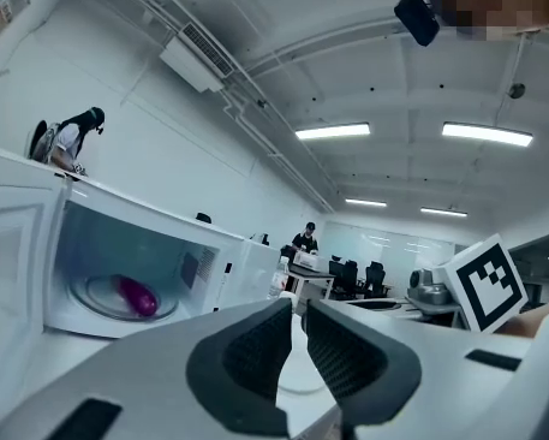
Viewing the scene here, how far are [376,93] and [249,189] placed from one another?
2.98 meters

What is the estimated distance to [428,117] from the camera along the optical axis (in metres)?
2.12

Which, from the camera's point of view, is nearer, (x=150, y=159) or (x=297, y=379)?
(x=297, y=379)

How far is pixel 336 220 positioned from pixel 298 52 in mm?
4936

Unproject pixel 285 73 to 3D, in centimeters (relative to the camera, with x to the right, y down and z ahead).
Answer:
(11.0, -239.6, 248.6)

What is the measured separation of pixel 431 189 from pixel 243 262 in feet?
18.09

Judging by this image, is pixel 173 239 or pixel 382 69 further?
pixel 382 69

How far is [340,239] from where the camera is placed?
5.62 metres

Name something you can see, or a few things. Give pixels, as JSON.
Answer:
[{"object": "eggplant", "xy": [137, 296]}]

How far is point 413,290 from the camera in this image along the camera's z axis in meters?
0.15

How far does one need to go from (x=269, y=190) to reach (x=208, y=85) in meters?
2.56

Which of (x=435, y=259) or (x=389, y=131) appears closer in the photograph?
(x=389, y=131)

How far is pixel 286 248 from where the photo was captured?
4914mm

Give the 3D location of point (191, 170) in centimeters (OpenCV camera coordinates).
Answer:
(-137.6, -80.7, 285.4)

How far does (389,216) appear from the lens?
4973 mm

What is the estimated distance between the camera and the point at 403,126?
8.448 feet

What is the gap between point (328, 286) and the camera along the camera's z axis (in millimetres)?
3060

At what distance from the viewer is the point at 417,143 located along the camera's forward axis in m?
2.79
